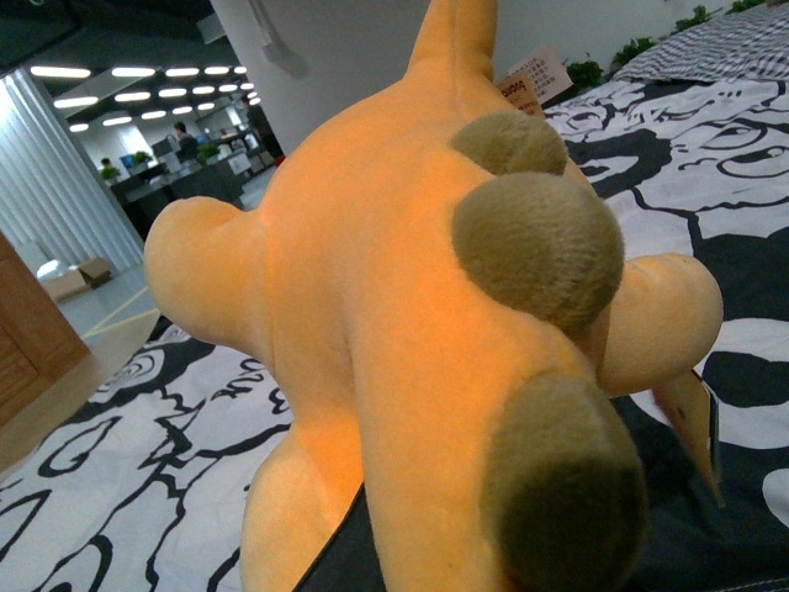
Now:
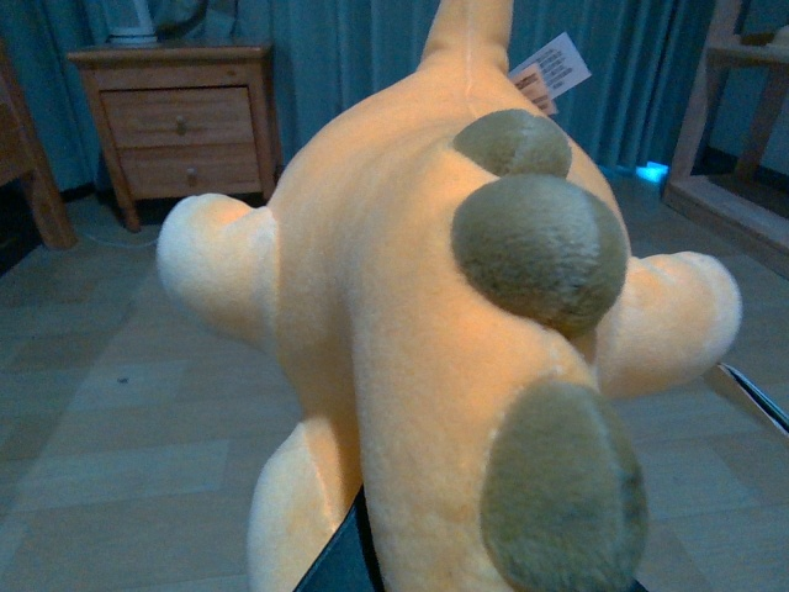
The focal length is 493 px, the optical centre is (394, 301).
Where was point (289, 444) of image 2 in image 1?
moved
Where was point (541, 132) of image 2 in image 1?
moved
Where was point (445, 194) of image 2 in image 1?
moved
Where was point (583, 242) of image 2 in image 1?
moved
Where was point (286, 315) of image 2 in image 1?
moved
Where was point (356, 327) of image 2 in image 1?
moved
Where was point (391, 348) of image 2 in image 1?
moved
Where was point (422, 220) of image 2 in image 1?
moved
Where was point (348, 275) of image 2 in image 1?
moved
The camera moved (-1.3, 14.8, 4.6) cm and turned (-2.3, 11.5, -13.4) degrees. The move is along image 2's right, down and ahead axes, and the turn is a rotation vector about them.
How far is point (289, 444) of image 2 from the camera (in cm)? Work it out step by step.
In image 1: it moved, so can't triangulate
Estimated depth ~ 12.5 cm
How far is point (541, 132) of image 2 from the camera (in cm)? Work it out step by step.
In image 1: it moved, so can't triangulate
Estimated depth ~ 7.3 cm
